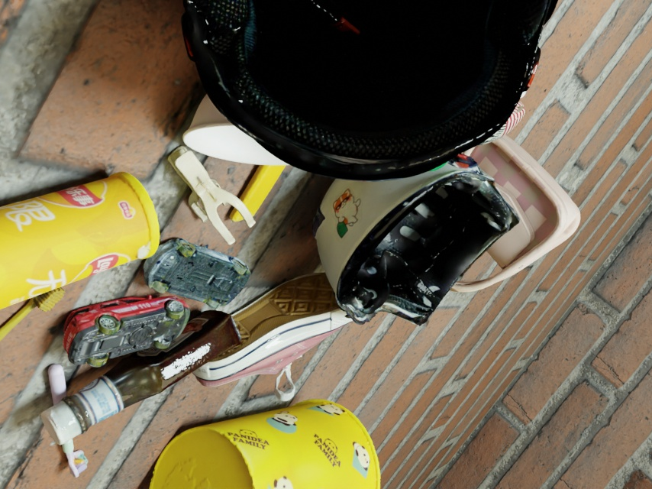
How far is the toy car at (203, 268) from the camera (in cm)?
70.2
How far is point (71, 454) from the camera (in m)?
0.699
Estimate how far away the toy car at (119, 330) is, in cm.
66.1
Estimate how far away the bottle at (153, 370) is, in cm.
70.4
